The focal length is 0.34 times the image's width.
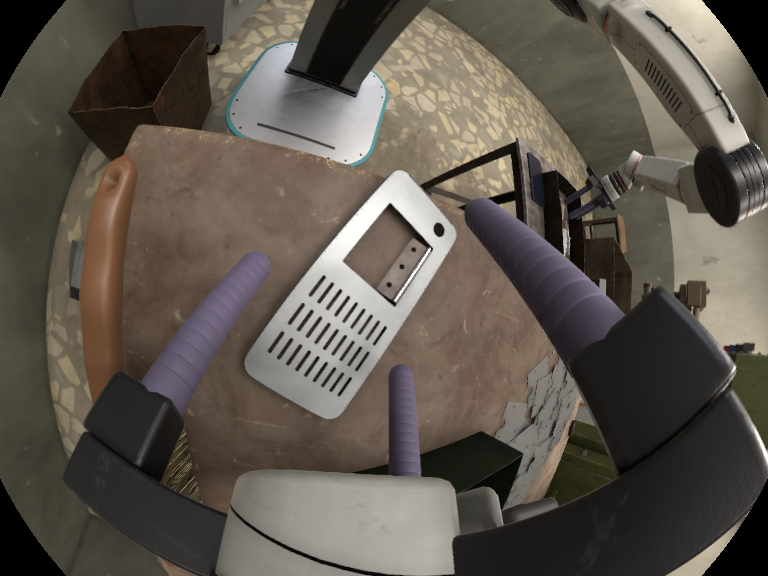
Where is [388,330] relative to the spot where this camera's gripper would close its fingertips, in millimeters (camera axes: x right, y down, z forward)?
(7, 32, 60)

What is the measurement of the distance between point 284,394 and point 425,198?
0.194m

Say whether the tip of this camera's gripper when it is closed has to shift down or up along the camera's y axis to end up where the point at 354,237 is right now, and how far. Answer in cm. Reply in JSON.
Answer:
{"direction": "up", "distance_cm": 3.8}

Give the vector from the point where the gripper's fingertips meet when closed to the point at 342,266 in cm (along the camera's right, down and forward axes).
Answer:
(-2.6, -1.6, 4.1)

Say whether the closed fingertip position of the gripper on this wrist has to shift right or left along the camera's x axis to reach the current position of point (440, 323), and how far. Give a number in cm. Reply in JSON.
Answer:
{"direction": "right", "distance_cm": 5.7}

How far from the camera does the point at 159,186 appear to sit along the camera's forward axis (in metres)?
0.123

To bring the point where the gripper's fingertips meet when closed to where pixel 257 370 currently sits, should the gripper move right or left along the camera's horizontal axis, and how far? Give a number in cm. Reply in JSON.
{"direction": "left", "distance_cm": 8.1}

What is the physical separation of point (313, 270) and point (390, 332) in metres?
0.077

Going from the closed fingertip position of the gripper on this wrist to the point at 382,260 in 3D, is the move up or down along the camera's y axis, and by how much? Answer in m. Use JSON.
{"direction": "up", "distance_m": 0.023}

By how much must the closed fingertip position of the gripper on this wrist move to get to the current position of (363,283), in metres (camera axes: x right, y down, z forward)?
(-0.011, -0.004, 0.049)

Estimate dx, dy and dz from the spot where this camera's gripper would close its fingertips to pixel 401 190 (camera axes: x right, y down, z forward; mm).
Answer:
(18, -82, 63)

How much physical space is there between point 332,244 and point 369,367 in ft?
0.317

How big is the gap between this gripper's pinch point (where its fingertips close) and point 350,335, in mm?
60

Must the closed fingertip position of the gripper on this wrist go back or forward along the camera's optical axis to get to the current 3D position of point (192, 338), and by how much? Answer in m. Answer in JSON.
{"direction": "back", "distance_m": 0.073}

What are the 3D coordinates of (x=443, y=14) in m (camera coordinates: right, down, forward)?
(0.505, -2.321, 1.261)

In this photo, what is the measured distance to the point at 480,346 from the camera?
0.268 meters

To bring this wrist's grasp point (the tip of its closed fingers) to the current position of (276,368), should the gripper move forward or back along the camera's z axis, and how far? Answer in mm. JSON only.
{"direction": "forward", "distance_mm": 19}

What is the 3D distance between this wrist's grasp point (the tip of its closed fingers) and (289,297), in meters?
0.064

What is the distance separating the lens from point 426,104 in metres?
1.175

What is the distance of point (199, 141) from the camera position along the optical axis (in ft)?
0.440
